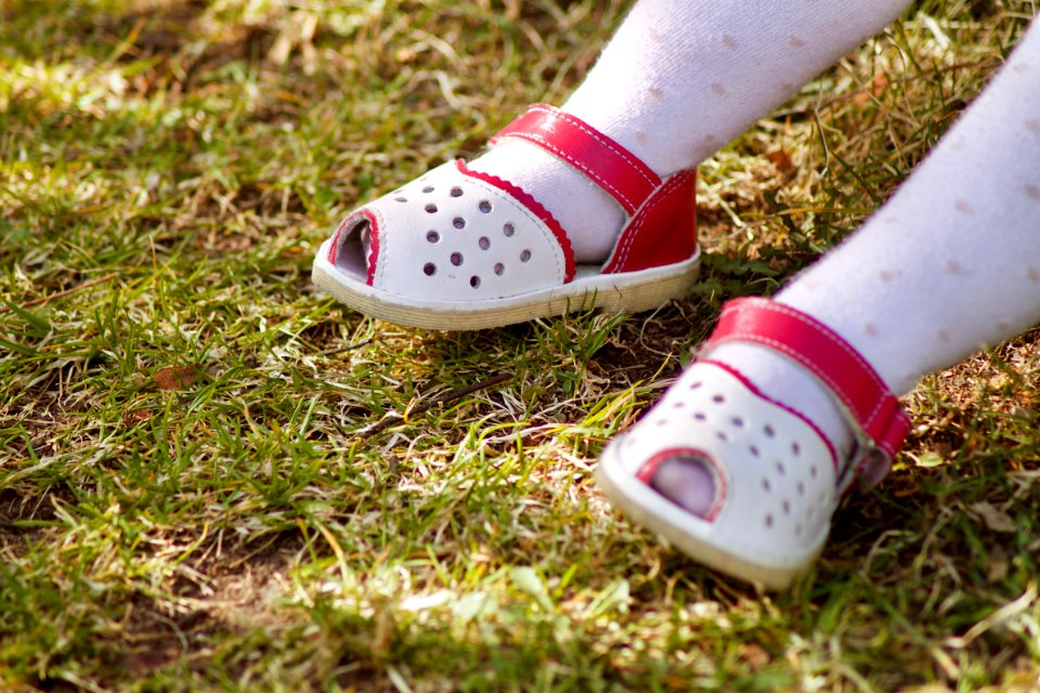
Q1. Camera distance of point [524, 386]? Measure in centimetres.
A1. roughly 60.6 centimetres

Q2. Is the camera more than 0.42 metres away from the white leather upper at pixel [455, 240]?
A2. yes

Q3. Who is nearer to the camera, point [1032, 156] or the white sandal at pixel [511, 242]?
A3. point [1032, 156]

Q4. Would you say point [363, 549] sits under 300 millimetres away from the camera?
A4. no

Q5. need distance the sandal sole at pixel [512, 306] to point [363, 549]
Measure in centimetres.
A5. roughly 11.9 centimetres

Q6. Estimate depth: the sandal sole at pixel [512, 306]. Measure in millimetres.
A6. roughly 608 millimetres

